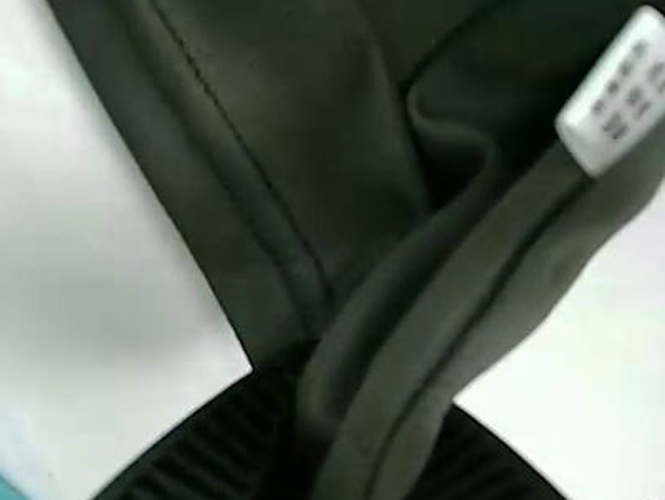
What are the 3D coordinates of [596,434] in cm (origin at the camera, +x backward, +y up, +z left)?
(-16.6, -4.2, -6.0)

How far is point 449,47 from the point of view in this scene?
0.403ft

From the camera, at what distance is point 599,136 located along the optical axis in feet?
0.332

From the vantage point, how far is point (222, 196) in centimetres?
13.1

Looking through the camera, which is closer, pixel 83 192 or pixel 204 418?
pixel 204 418

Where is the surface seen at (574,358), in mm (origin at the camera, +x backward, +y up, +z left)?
(-156, -23, -52)

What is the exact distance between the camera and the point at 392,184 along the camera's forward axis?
5.02 inches

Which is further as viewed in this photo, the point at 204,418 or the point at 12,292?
the point at 12,292

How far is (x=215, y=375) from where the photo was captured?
157mm

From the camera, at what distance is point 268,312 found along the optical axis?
134 millimetres

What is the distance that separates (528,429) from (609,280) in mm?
41

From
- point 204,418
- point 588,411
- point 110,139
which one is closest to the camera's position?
point 204,418

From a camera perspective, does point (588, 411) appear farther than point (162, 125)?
Yes

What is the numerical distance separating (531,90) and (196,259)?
0.065 meters

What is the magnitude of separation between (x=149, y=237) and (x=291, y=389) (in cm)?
4.4

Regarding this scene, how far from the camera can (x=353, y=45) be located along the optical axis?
12.3 cm

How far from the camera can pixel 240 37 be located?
0.122 meters

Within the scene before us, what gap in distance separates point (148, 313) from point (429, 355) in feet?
0.229

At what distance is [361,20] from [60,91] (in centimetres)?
5.2

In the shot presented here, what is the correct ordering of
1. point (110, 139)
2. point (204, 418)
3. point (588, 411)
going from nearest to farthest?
point (204, 418), point (110, 139), point (588, 411)

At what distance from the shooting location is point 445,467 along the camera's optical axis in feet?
0.324

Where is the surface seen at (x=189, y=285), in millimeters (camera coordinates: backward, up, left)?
(-147, -7, 28)
